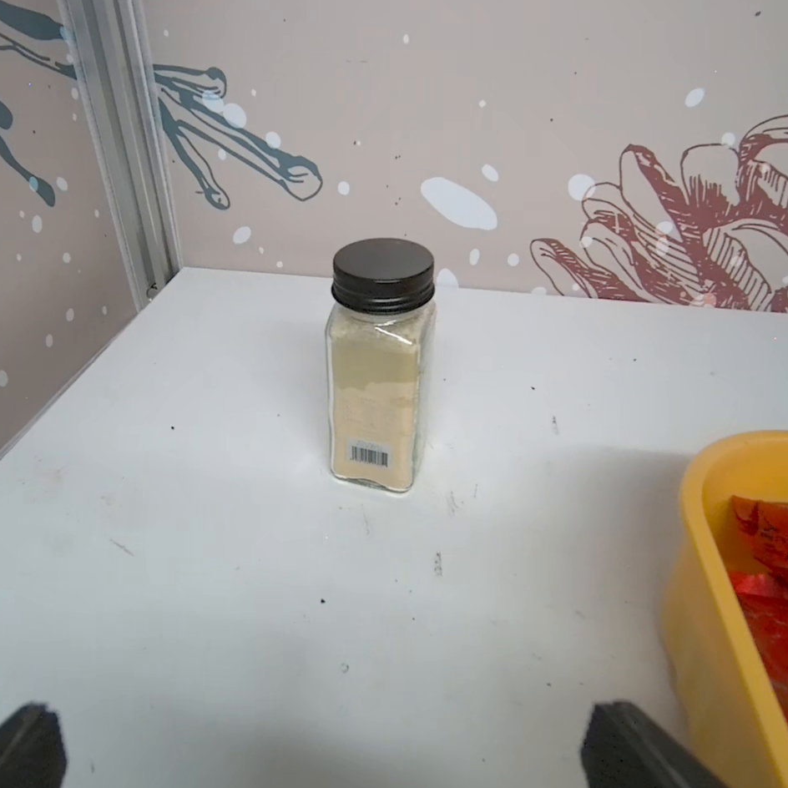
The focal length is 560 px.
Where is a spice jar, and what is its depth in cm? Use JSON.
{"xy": [383, 315], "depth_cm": 22.0}
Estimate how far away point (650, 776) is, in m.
0.078
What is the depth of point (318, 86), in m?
0.417
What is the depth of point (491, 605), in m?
0.225
